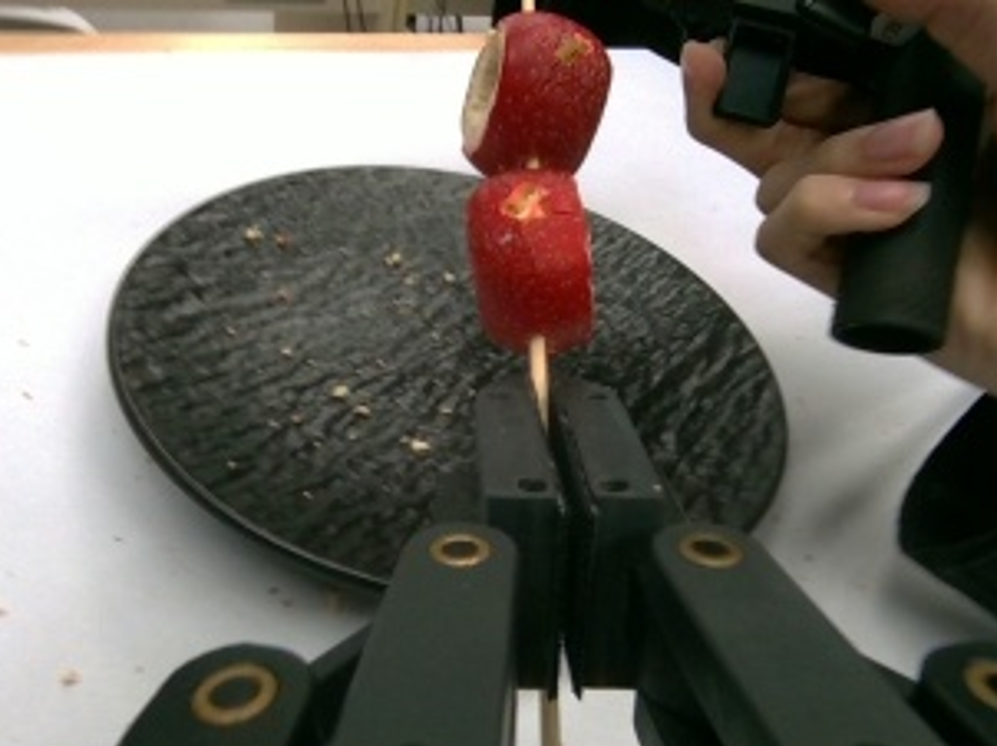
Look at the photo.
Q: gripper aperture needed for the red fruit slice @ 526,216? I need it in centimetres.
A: 1.8 centimetres.
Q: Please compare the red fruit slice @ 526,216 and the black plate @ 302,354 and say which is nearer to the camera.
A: The red fruit slice.
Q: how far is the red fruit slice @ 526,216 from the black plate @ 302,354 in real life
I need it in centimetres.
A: 13.1 centimetres.
